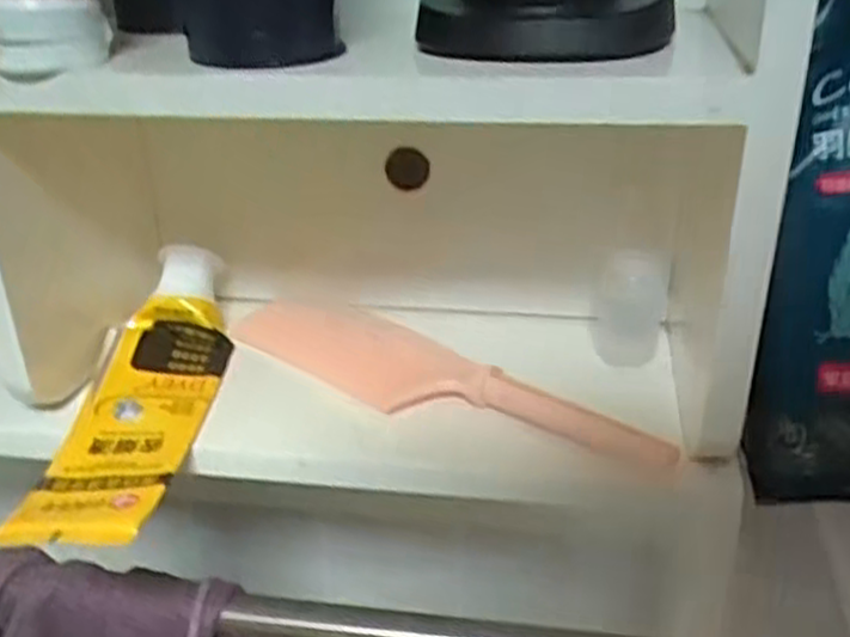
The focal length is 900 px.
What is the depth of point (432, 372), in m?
0.32
